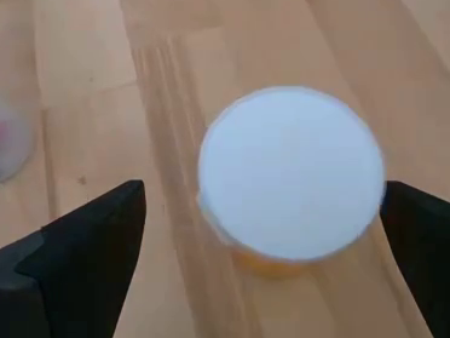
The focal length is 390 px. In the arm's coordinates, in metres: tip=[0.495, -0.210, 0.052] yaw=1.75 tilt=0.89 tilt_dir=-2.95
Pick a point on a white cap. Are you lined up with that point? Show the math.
White cap: pixel (290, 161)
Where the gripper would land if it went straight down: (261, 205)
Gap right in the picture ≈ 0.005 m
Gap up in the picture ≈ 0.002 m
Picture right, in the arm's axes = (cos(yaw), sin(yaw)) = (cos(1.75), sin(1.75)) = (-0.178, 0.984)
Picture up, in the arm's axes = (-sin(yaw), cos(yaw)) = (-0.984, -0.178)
Move = gap right × picture right + gap up × picture up = 0.005 × (-0.178, 0.984) + 0.002 × (-0.984, -0.178) = (-0.003, 0.005) m
New position = tip + move = (0.495, -0.210) + (-0.003, 0.005) = (0.492, -0.205) m
Distance to move = √((-0.003)² + 0.005²) = 0.006 m
Lined up (within 0.02 m)? 0.006 < 0.02, so yes
